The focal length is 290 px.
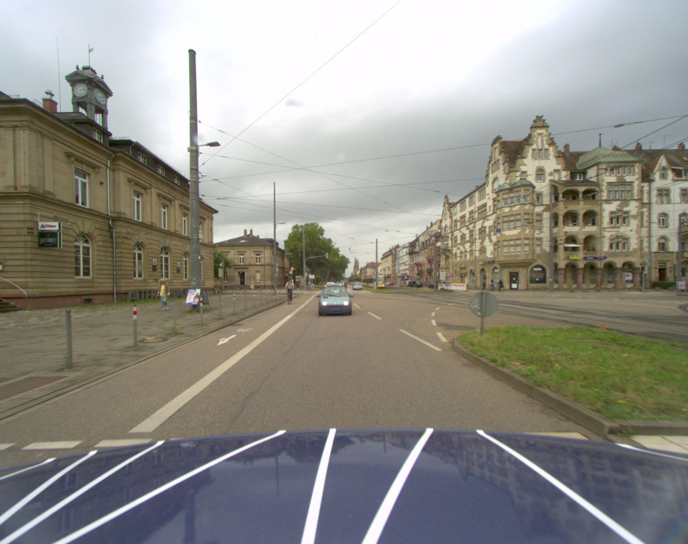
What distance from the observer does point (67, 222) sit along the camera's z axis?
15759mm

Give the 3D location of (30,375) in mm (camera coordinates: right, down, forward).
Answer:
(-5975, 1967, 5134)

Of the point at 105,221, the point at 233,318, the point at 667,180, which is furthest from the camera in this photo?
the point at 667,180

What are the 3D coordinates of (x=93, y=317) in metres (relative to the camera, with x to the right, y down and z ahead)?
(-11.49, 2.10, 12.57)

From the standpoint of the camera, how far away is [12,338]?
27.0ft

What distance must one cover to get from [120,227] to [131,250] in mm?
1801

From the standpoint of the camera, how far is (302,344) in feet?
25.5

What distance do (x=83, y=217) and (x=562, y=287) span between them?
172 feet

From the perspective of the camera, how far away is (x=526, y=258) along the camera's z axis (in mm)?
42247

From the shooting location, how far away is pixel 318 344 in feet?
25.8

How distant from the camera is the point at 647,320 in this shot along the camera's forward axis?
11657mm

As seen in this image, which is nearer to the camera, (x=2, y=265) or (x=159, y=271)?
(x=2, y=265)

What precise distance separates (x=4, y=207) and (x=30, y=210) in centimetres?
133

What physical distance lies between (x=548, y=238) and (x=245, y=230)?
58.2 metres

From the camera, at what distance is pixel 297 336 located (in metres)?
9.04

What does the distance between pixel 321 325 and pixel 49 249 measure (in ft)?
48.8

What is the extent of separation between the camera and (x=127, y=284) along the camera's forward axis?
19.5 m

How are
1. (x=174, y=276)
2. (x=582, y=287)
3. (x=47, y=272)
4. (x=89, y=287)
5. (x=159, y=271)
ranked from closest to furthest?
(x=47, y=272) → (x=89, y=287) → (x=159, y=271) → (x=174, y=276) → (x=582, y=287)

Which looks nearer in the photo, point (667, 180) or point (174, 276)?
point (174, 276)

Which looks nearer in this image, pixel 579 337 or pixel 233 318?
pixel 579 337

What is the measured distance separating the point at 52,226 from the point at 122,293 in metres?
6.09

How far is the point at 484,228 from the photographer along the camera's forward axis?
170 feet

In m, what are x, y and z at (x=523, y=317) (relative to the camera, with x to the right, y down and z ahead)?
(7.78, 2.02, 12.76)
